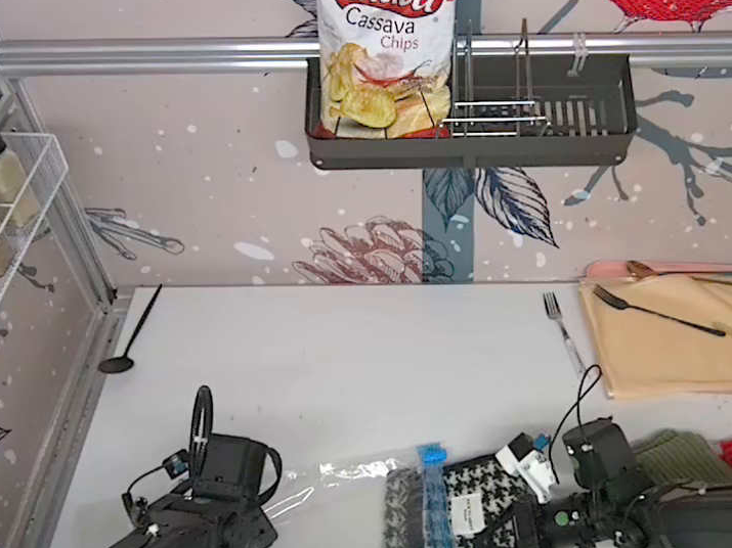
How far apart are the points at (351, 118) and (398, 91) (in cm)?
6.6
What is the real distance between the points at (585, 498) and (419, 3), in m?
0.565
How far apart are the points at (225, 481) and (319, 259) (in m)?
0.592
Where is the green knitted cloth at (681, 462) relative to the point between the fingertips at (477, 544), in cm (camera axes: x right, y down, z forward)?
27.0, -9.0, 6.4
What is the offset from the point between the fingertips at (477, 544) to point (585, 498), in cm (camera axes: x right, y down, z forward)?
11.4, -7.1, -7.4
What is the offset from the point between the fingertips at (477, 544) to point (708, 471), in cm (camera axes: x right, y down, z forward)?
30.4, -7.8, 5.9
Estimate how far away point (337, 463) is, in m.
1.001
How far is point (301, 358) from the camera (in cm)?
114.4
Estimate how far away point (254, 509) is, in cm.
85.8
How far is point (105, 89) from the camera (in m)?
1.022
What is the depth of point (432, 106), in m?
0.905
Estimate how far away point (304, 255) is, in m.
1.247
